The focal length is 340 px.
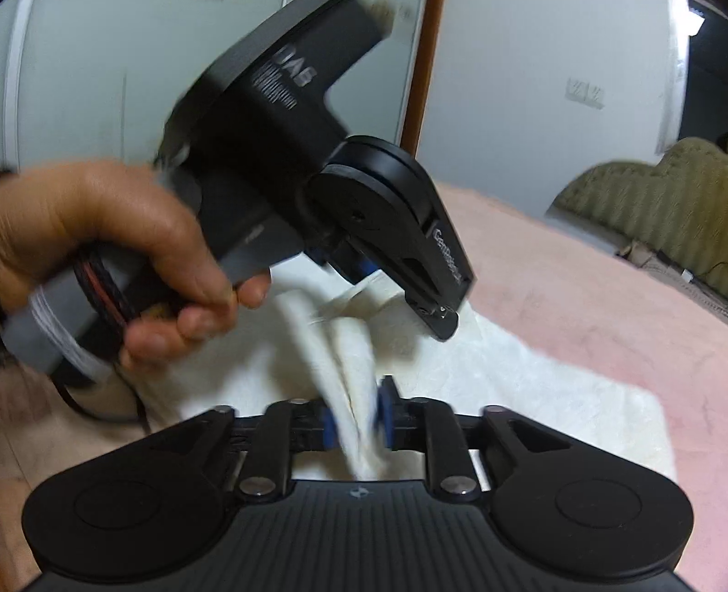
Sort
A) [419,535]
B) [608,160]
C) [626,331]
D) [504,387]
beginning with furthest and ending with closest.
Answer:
[608,160] → [626,331] → [504,387] → [419,535]

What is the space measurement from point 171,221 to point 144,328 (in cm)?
4.5

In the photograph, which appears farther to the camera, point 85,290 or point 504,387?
point 504,387

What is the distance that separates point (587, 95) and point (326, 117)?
1540 millimetres

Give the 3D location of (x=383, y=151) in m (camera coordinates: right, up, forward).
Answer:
(0.007, 0.054, 0.122)

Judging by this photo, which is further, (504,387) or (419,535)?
(504,387)

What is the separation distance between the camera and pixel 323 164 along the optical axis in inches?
4.88

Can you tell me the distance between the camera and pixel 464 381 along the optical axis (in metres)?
0.198

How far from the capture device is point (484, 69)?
127.4cm

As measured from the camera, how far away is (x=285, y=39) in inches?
3.77

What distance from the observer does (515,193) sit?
140.7 centimetres

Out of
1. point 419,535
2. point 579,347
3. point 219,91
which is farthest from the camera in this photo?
point 579,347

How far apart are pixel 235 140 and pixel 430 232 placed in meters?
0.084

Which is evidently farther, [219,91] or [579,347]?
[579,347]

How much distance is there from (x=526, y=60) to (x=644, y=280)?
1177 millimetres

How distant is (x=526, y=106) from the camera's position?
123.0 cm

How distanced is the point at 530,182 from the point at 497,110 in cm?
36.1

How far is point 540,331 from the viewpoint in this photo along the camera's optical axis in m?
0.324

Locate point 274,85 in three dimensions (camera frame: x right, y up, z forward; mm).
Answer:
(-31, 74, 102)

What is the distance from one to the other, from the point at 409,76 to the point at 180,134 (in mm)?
1661

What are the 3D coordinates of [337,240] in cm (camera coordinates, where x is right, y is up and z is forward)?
(-1.3, 2.7, 16.8)

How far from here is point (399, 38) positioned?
4.034ft

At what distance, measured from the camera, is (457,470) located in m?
0.061
